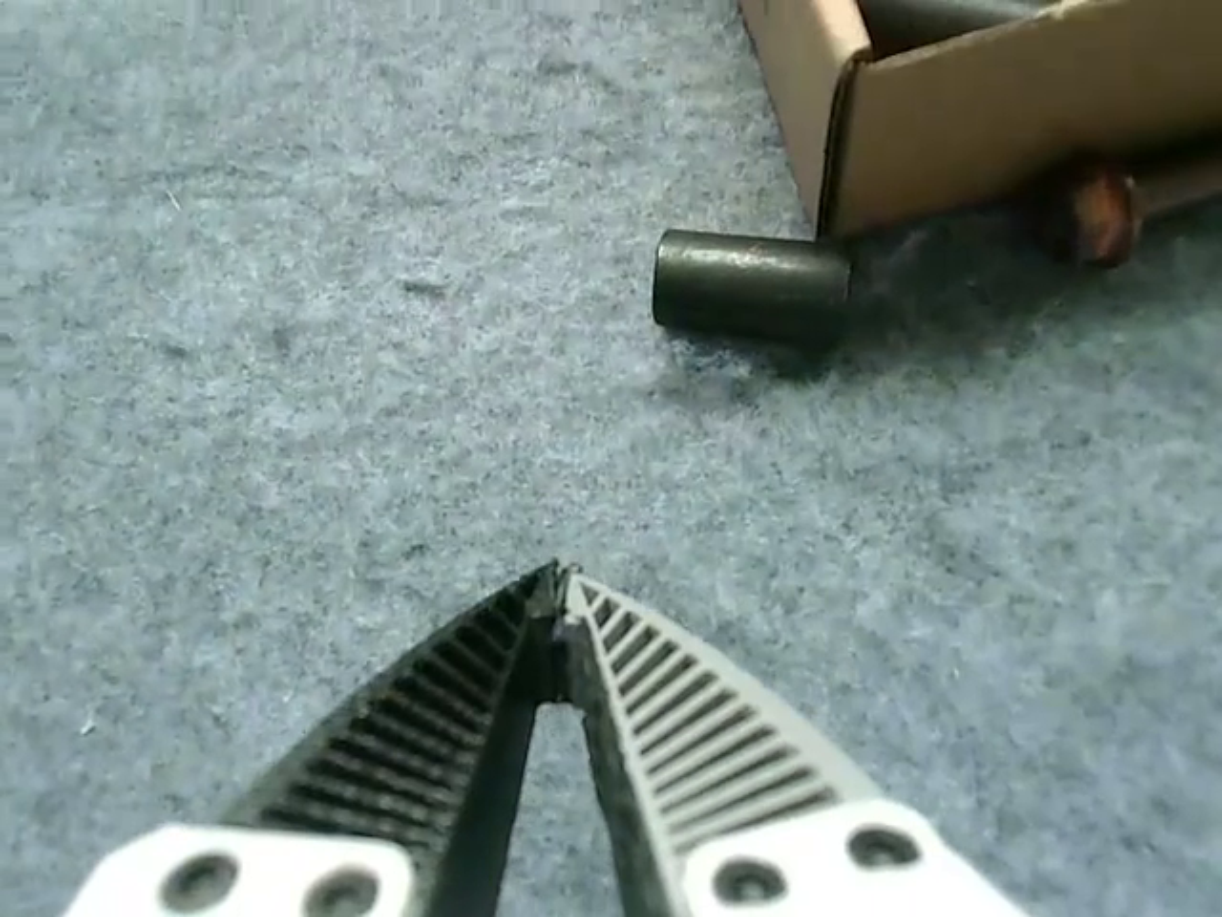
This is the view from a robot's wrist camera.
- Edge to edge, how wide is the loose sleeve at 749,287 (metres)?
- Probably around 0.017 metres.
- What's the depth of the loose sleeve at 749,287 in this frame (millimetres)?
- Around 151 millimetres.
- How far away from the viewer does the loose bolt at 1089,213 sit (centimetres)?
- Roughly 14.4 centimetres from the viewpoint.
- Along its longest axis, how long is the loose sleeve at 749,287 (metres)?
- 0.034 metres, roughly.
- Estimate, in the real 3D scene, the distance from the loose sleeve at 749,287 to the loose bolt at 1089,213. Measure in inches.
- The distance is about 2.2 inches.
